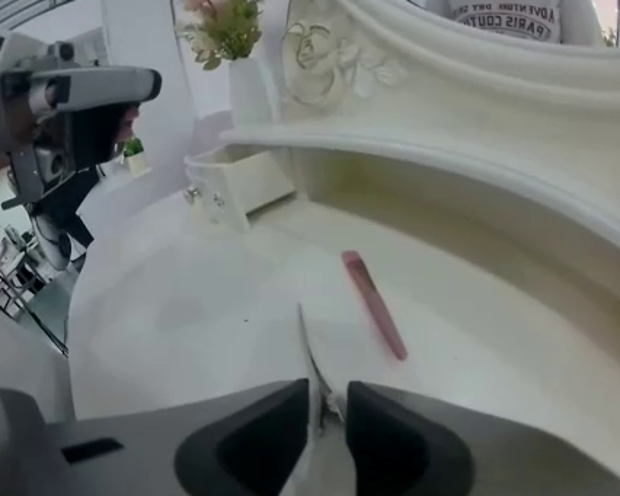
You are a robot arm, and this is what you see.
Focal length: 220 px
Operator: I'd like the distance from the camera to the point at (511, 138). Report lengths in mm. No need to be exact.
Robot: 145mm
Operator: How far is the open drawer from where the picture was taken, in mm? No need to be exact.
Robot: 236mm
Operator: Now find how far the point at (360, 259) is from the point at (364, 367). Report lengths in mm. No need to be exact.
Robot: 94mm
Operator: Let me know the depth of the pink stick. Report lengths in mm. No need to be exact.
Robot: 145mm
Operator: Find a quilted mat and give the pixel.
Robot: no quilted mat in this image
